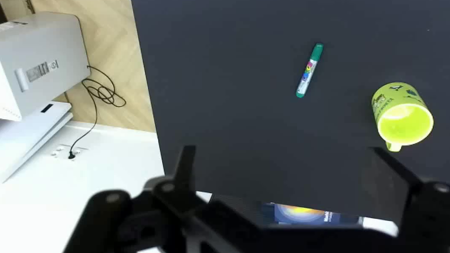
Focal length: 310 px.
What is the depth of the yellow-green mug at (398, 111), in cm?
56.4
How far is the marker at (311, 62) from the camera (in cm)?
64.1
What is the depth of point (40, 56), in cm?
140.9
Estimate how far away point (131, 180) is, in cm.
153.0
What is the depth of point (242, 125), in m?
0.753
